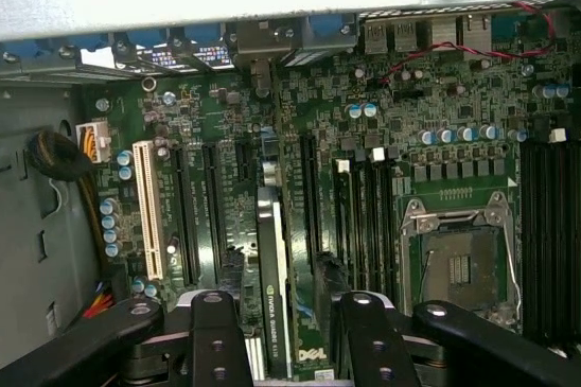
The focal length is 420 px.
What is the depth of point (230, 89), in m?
0.262
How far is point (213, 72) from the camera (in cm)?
26.0
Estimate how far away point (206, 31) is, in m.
0.141
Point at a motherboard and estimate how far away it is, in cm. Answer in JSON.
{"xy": [374, 164], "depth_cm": 26.4}
